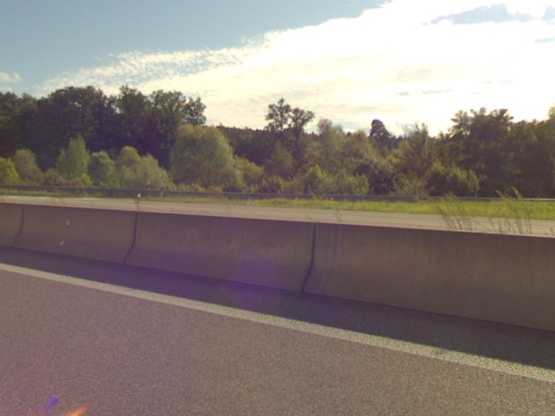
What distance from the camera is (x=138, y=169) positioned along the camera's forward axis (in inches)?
2283

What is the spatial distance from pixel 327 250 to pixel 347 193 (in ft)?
149

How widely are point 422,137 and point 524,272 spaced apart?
54844mm

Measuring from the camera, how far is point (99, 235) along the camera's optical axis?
36.1ft

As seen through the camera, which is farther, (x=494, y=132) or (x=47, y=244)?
(x=494, y=132)

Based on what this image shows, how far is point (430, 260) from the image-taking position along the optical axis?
23.0 feet

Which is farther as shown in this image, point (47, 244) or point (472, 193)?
point (472, 193)

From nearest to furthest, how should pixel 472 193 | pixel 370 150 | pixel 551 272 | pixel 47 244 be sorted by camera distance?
1. pixel 551 272
2. pixel 47 244
3. pixel 472 193
4. pixel 370 150

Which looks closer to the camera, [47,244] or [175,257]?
[175,257]

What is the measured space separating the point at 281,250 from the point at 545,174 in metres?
53.9

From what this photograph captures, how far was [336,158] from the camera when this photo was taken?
7008 centimetres

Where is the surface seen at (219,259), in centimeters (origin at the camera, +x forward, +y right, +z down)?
(903, -76, 65)

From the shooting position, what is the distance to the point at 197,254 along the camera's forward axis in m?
9.38

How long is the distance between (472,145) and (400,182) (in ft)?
30.0

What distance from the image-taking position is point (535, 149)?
193ft

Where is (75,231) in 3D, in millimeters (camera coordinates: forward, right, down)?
(11452, -3379, 371)

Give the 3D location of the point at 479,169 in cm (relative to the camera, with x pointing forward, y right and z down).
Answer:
(5913, 1769, -329)

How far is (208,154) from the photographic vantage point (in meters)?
65.7

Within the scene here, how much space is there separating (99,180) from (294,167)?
65.5 feet

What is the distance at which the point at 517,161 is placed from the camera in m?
59.0

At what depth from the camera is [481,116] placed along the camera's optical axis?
6280 cm

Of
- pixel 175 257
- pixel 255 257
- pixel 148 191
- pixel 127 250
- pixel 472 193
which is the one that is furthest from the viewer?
pixel 472 193

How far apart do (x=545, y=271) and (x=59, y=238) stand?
8.34 m
